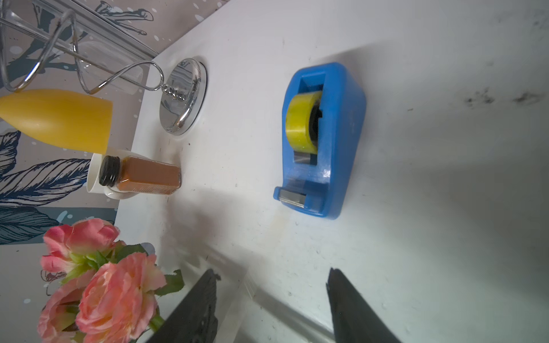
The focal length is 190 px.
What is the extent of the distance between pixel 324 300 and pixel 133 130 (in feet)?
2.300

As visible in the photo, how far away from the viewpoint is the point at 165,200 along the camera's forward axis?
14.76 inches

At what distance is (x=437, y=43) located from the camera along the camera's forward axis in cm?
15.0

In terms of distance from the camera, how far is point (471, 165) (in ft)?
0.416

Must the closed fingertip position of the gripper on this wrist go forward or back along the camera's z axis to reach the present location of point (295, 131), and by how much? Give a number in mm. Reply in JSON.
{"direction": "forward", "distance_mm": 50}

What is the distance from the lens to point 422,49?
0.156 metres

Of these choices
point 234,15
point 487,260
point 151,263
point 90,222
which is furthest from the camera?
point 234,15

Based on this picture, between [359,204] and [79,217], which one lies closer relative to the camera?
[359,204]

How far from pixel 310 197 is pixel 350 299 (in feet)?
0.255

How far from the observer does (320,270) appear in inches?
6.84

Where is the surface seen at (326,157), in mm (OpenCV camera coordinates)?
(42, -8, 150)

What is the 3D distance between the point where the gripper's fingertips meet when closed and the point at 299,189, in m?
0.079

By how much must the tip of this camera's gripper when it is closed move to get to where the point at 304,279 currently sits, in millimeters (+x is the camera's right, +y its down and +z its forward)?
(29, 47, 86)

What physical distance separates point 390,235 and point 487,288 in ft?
0.176

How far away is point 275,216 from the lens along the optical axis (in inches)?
8.42

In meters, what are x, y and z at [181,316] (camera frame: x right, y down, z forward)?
(-0.031, 0.047, 0.066)

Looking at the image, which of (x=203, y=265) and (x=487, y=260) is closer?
(x=487, y=260)

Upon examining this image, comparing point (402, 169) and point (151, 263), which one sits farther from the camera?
point (151, 263)

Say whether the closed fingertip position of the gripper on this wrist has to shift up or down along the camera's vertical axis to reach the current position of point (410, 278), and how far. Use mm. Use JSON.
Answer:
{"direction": "down", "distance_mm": 22}

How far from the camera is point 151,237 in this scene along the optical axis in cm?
38.2

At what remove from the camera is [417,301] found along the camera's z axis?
0.131m

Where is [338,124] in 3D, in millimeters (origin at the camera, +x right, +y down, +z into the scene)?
(49, -31, 143)

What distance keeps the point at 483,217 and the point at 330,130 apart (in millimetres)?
107

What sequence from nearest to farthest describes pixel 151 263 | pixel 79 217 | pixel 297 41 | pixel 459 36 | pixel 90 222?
1. pixel 459 36
2. pixel 151 263
3. pixel 297 41
4. pixel 90 222
5. pixel 79 217

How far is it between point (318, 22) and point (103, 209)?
0.709 metres

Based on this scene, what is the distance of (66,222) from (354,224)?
71.8cm

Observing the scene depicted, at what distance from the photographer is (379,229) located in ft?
0.498
